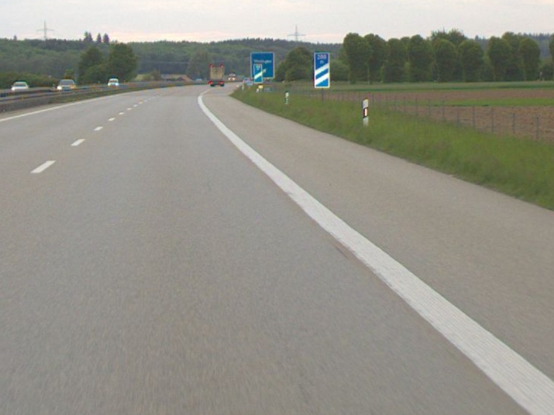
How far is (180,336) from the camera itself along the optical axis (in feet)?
51.1

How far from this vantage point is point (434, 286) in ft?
63.7

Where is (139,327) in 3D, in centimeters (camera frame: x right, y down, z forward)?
(-84, 73, 1623)

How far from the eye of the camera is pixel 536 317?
56.4 ft

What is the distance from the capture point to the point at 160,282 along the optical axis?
19776 mm

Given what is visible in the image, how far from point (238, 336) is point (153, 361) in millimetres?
1426

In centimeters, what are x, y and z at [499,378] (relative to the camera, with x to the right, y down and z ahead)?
(113, 87, 1362)

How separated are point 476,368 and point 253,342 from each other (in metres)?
1.75

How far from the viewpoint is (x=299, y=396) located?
507 inches

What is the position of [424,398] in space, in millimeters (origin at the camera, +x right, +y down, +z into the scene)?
(708, 909, 12817)

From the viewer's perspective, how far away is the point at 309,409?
1226 cm

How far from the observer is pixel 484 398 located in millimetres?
12778

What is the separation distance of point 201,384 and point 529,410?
185cm

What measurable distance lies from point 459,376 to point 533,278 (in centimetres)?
697

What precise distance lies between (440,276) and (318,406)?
835 centimetres

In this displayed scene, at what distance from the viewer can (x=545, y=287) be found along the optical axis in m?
19.6

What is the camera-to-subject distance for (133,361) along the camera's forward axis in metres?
14.3
